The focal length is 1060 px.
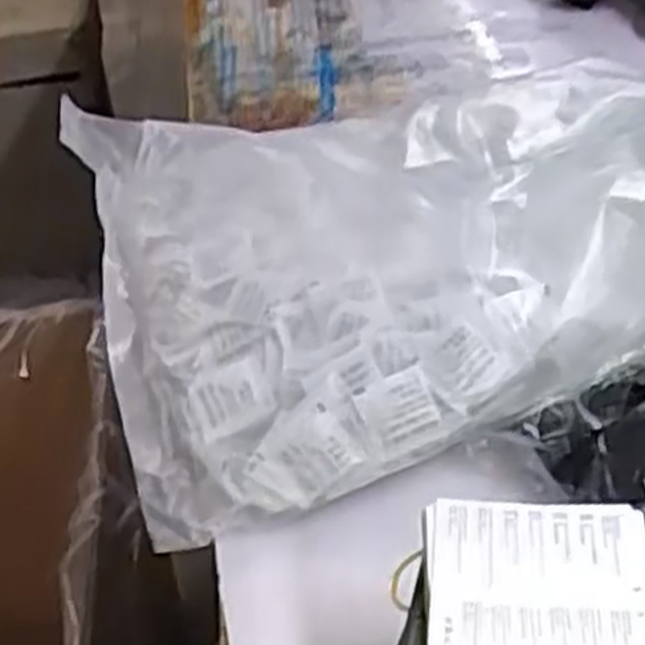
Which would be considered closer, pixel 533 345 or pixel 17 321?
pixel 533 345

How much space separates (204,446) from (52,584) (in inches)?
26.07

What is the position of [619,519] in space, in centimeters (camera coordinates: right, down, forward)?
(12.9, 8.6, 44.9)

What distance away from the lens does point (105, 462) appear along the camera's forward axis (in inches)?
33.74

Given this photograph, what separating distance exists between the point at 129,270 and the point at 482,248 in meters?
0.226

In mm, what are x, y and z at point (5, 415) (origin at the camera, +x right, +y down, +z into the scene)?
(-301, 90, 1034)

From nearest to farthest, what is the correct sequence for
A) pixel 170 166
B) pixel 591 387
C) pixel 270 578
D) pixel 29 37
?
pixel 270 578 < pixel 591 387 < pixel 170 166 < pixel 29 37

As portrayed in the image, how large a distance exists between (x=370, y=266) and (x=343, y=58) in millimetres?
591

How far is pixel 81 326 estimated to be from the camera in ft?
3.325

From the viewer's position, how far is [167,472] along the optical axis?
1.822 feet

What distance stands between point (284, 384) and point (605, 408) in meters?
0.172

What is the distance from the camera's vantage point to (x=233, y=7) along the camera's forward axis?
133.4 cm

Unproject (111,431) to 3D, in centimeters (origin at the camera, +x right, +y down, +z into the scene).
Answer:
(-17.4, 9.1, 89.1)

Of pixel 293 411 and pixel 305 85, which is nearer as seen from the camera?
pixel 293 411

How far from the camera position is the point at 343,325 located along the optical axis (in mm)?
583

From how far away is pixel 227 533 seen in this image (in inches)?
21.41

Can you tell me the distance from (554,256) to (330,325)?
0.446 ft

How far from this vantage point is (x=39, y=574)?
3.696 feet

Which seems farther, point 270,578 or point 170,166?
point 170,166

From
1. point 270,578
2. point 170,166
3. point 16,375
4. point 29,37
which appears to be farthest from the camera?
point 29,37

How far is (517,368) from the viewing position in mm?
573

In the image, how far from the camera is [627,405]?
21.74 inches

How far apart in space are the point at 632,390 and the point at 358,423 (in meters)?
0.149
